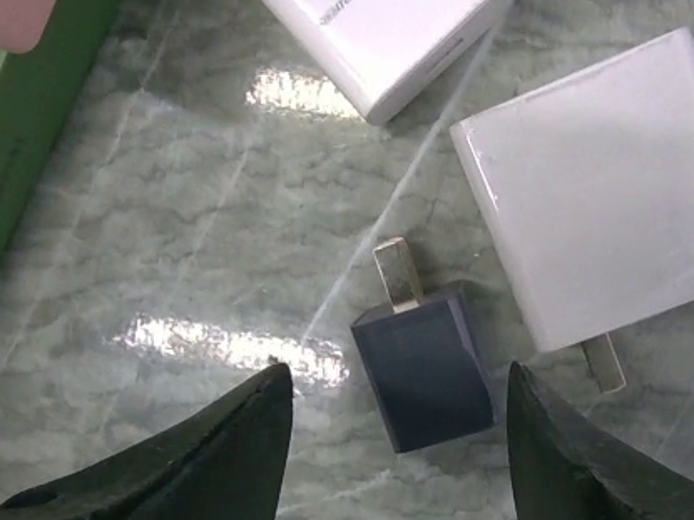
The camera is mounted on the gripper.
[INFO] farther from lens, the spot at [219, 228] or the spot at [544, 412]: the spot at [219, 228]
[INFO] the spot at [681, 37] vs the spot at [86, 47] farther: the spot at [86, 47]
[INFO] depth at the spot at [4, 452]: 21.1 cm
